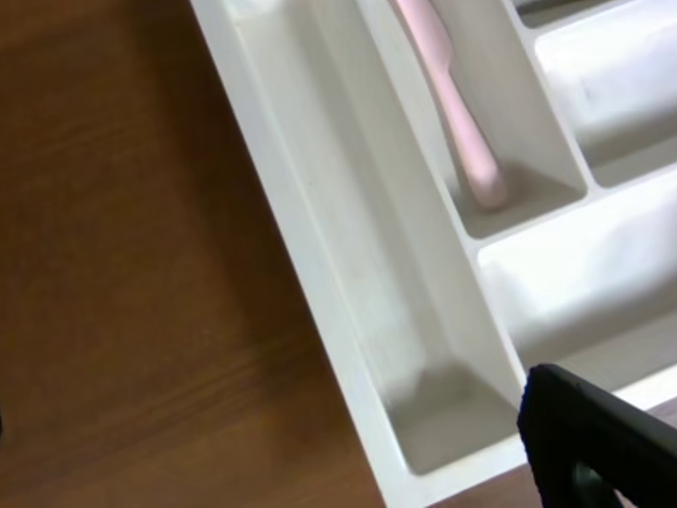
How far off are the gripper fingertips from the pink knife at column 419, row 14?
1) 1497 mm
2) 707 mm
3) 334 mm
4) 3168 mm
3)
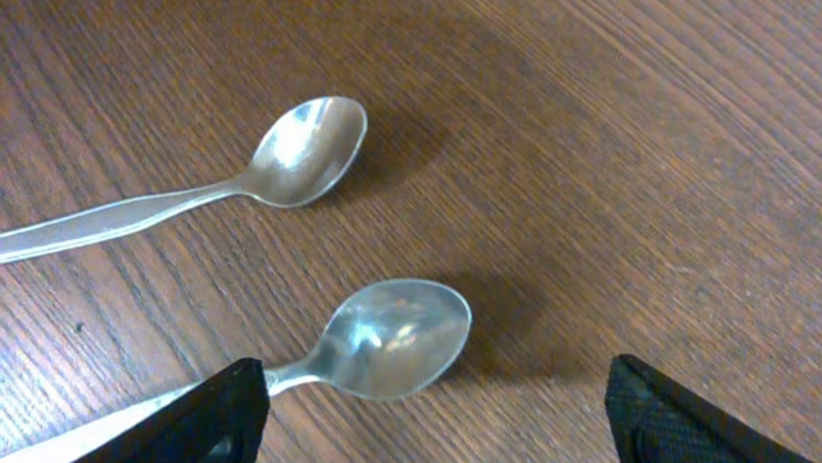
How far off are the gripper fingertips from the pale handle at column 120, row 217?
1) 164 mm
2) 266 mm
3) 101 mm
3)
